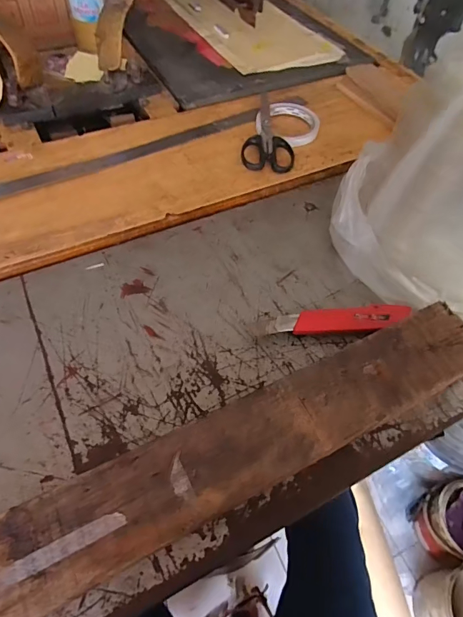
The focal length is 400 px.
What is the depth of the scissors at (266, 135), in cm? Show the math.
Edge pixels: (261, 95), (294, 165)
Physical span across the view ~ 11.6 cm
Span in pixels = sqrt((294 - 261)**2 + (165 - 95)**2) = 77 px
Distance = focal length * physical span / span in pixels = 400 * 11.6 / 77 = 60.3 cm
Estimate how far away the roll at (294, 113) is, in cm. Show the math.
Edge pixels: (255, 125), (319, 125)
Physical span across the view ~ 10.0 cm
Span in pixels = 319 - 255 = 64 px
Distance = focal length * physical span / span in pixels = 400 * 10.0 / 64 = 62.5 cm
